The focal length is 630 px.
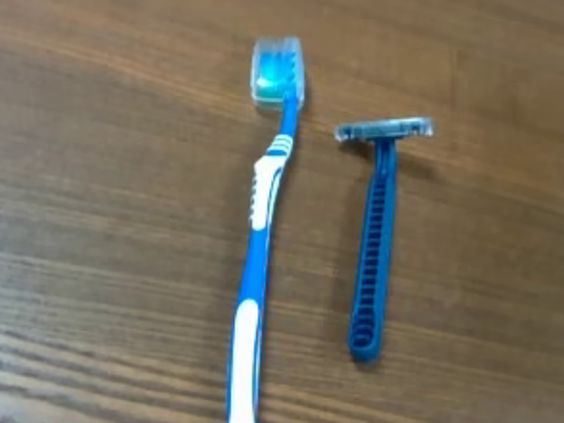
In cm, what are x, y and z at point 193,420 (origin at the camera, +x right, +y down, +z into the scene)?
(-2.8, 6.7, 20.2)

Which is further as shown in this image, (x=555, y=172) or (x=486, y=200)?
(x=555, y=172)

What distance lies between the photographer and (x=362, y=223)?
0.863 ft

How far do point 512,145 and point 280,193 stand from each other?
0.132 metres

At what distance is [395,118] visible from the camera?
12.07 inches

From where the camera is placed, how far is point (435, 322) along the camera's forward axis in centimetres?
24.1

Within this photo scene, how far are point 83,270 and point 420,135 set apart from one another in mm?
166

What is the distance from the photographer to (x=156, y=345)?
0.215m

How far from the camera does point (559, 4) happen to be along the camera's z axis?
407mm

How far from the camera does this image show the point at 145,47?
0.300 m

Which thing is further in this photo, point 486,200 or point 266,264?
point 486,200

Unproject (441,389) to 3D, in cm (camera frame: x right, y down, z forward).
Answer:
(6.0, 6.6, 22.4)

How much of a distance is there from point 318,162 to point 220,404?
0.118 meters

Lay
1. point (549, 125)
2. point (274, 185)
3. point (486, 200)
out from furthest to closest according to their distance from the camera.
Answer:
point (549, 125) > point (486, 200) > point (274, 185)

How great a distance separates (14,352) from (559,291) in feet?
0.701

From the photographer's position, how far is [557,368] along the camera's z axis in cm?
23.9

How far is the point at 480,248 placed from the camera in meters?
0.267

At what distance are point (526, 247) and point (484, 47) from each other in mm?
141

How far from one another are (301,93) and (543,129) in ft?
0.453

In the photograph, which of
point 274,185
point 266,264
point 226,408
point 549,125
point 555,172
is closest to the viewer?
point 226,408

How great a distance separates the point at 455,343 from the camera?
0.777 feet

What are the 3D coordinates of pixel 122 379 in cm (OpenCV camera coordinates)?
(-5.1, 5.4, 20.6)

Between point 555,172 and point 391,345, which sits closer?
point 391,345
